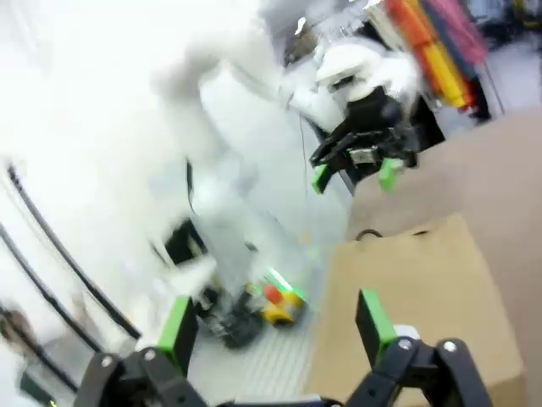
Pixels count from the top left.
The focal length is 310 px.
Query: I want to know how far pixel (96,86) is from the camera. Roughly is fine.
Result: Maybe 200 centimeters.
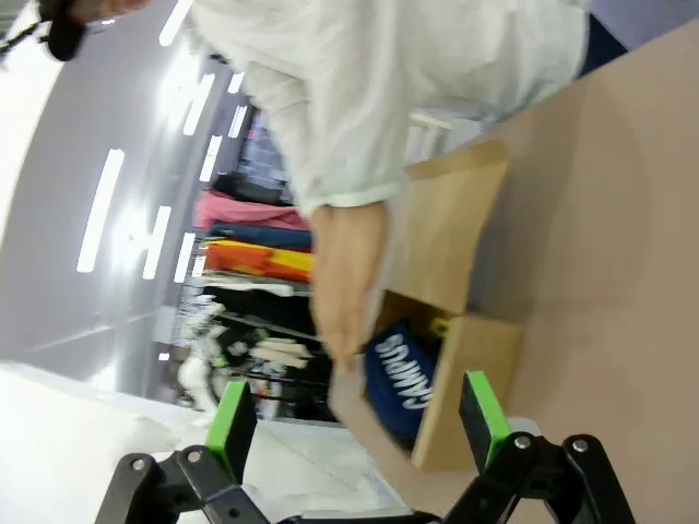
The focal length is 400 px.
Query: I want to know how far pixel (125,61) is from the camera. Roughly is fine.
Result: Maybe 248 centimeters.
